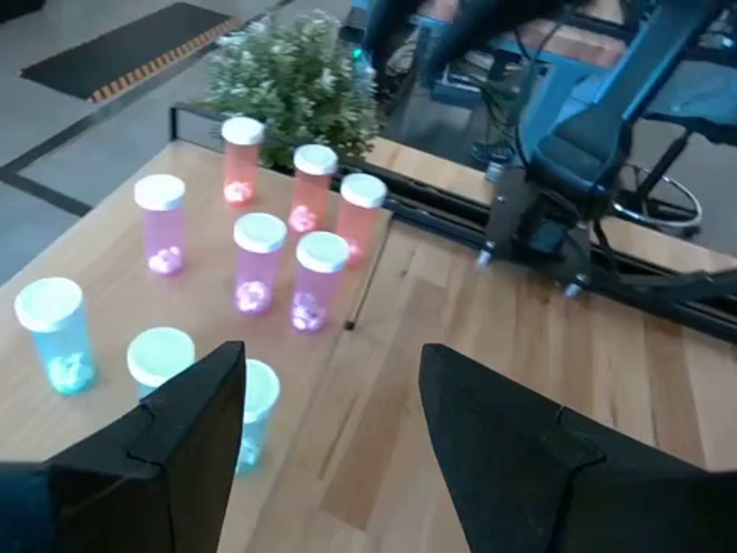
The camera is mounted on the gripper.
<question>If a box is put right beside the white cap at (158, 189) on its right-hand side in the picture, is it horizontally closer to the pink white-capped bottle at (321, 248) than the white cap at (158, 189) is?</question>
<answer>yes</answer>
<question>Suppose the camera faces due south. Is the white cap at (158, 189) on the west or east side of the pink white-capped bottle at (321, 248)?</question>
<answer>east</answer>
